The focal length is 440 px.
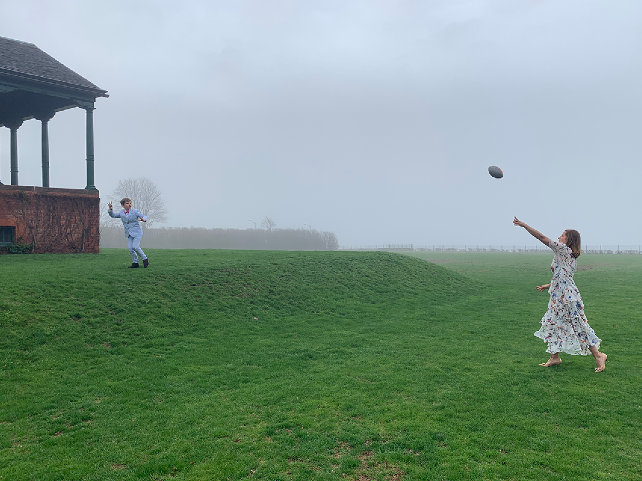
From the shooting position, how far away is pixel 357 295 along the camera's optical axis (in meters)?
16.6

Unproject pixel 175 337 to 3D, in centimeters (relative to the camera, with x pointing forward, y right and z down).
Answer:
(1052, -341, 229)

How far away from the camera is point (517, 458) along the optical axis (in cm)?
478

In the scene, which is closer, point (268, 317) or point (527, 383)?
point (527, 383)

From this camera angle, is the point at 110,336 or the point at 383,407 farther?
the point at 110,336

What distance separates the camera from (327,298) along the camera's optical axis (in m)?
15.5

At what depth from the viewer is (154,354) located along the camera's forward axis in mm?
9379

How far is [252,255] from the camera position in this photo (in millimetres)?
20673

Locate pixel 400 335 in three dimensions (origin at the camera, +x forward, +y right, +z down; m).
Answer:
(11.66, 2.10, 2.51)

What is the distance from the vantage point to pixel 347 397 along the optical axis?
682cm

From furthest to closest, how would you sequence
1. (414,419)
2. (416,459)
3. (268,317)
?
(268,317) → (414,419) → (416,459)

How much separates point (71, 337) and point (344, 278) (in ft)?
35.1

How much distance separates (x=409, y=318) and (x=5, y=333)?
10450 mm

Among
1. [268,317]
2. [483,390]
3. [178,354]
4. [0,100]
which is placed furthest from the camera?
[0,100]

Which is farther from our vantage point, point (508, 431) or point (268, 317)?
point (268, 317)

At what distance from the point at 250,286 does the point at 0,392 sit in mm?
8383

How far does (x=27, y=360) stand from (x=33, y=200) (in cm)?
1233

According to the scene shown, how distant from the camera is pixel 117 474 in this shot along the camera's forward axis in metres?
4.70

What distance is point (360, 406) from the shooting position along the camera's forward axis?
6.43 m

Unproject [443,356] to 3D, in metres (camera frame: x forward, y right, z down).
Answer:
(9.31, 2.58, 2.44)

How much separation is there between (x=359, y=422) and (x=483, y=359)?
13.8 ft

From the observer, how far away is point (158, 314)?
11580 millimetres

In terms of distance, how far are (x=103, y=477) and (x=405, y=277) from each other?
55.3 feet
